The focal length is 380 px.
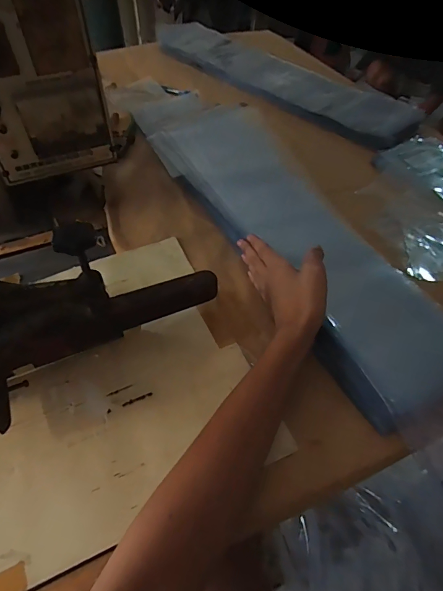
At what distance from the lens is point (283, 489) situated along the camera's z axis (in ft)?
1.116

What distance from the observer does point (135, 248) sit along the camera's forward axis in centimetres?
53.2

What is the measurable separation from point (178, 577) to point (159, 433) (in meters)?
0.131

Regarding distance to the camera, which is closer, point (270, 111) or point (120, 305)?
point (120, 305)

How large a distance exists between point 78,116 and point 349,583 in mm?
1194

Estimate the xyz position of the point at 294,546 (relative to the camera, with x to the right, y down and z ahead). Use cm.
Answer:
(20.3, 69.3, 104.5)

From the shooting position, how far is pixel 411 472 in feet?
3.732

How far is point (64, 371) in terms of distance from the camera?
0.409 metres

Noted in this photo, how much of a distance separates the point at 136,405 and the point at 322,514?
99.2 cm

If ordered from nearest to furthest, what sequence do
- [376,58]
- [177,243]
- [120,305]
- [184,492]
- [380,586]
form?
[184,492] → [120,305] → [177,243] → [380,586] → [376,58]

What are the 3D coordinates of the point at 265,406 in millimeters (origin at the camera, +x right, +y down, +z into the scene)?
(40, 99, 338)

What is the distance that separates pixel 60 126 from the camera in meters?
0.475

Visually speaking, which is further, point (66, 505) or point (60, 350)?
point (60, 350)

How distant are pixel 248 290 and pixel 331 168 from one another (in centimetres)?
28.5

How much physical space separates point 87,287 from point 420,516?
3.850ft

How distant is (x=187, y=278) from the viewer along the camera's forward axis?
42.0cm

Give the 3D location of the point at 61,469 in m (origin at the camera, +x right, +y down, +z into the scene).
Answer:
(-0.146, 0.159, 0.346)

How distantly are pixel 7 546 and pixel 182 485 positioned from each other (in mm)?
158

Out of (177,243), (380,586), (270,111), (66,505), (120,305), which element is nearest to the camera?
(66,505)

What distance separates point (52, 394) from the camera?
394 millimetres

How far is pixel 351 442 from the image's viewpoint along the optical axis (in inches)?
14.26

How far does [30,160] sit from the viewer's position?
503mm

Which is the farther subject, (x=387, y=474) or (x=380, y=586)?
(x=387, y=474)
